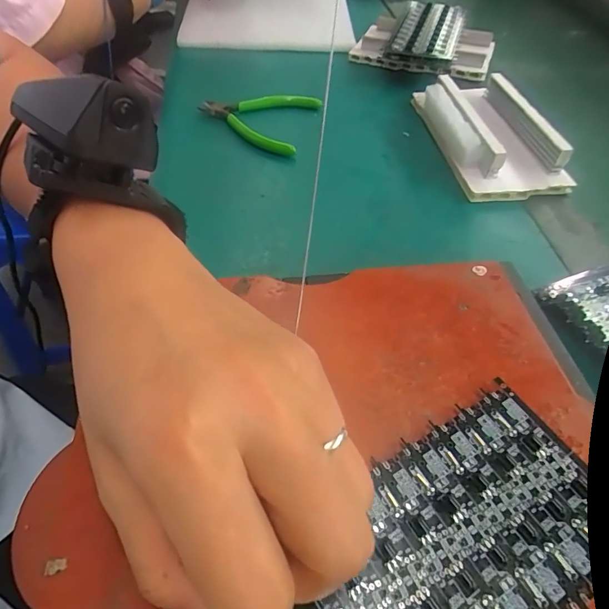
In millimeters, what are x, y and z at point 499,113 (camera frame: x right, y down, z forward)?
(182, -178, 397)

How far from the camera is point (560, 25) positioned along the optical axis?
0.602 m

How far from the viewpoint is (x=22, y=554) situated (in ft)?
0.530

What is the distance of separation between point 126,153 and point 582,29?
0.718 meters

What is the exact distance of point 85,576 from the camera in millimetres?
150

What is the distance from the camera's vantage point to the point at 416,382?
0.204m

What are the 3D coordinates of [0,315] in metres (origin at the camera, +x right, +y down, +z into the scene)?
(-0.555, 0.021, 0.776)

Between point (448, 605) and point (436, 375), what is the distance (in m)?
0.093

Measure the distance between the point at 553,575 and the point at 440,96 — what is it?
0.374 meters

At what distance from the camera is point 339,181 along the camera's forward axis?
0.365 metres

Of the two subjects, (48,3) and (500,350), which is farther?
(48,3)

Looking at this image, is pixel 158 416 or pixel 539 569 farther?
pixel 539 569

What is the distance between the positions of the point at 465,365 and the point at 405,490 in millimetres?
73

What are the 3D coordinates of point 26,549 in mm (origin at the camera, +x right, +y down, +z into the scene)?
(-106, 94, 162)

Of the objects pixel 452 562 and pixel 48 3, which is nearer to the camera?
pixel 452 562

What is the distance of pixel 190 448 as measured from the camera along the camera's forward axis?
0.327 ft

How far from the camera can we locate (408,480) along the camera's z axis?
0.172m

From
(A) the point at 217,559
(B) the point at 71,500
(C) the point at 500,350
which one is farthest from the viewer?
(C) the point at 500,350

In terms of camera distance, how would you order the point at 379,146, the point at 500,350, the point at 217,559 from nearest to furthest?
the point at 217,559
the point at 500,350
the point at 379,146

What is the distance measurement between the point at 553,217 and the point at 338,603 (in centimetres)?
32.2

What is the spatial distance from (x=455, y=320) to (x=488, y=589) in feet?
0.403

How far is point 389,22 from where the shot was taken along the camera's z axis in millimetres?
526

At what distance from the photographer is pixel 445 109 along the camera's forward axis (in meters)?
0.370
